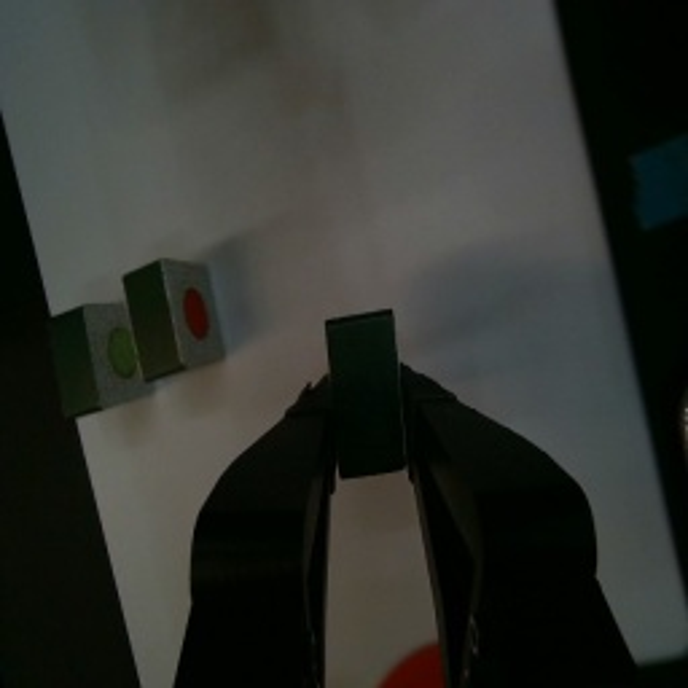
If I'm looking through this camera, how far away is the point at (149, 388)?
around 21.6cm
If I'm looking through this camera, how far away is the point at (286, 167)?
around 19.9cm
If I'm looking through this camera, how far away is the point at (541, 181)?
around 17.6cm
